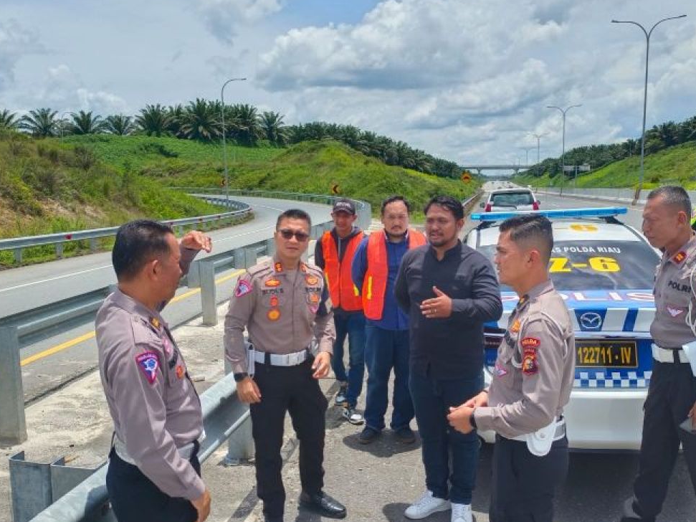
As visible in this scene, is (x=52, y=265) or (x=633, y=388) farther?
(x=52, y=265)

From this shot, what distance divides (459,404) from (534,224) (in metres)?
1.63

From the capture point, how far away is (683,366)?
11.2ft

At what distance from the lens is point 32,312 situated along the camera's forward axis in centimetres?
556

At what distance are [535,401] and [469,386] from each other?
1399 millimetres

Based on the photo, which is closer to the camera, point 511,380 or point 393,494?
point 511,380

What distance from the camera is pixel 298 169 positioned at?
7040 centimetres

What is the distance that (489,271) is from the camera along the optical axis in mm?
4040

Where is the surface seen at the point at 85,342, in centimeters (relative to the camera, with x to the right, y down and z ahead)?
(-322, 100, 847)

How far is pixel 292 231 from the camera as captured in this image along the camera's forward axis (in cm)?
386

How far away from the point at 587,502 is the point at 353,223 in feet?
10.0

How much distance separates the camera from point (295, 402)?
3.94m

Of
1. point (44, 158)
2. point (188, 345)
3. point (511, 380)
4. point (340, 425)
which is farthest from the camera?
point (44, 158)

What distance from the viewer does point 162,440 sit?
228 centimetres

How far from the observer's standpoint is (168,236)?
8.27ft

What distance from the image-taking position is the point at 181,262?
3213 mm

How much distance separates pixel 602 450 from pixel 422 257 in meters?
1.57

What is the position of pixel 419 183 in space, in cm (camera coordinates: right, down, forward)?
(650, -705, 6221)

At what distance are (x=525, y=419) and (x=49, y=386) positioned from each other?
5.31 meters

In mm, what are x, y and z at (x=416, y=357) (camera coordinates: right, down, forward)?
(412, 577, 4115)

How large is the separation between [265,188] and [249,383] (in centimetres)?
6736

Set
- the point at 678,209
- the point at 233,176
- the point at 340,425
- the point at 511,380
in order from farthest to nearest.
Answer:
the point at 233,176
the point at 340,425
the point at 678,209
the point at 511,380
